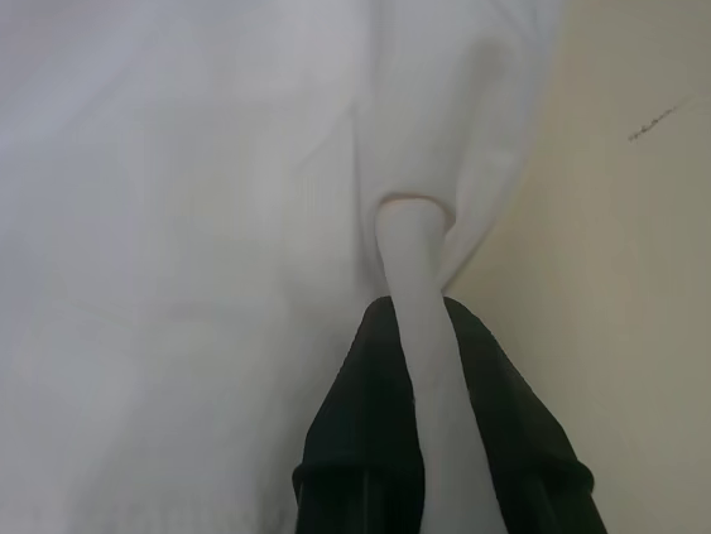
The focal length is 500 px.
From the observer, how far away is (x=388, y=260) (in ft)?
0.26

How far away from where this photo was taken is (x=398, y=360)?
0.216 ft

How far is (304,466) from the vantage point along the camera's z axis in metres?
0.06

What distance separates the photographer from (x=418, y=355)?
0.07 m

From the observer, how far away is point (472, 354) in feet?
0.22

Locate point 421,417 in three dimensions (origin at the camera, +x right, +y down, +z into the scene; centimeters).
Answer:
(0.8, 1.9, 6.1)

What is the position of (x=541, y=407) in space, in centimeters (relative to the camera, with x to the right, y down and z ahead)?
(2.4, 1.8, 6.4)

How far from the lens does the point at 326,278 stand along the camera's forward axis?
0.10 meters

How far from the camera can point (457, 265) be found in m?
0.10

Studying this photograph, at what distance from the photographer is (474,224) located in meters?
0.10

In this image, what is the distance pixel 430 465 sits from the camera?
0.06 metres

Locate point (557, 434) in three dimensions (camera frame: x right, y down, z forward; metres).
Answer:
(0.026, 0.022, 0.062)
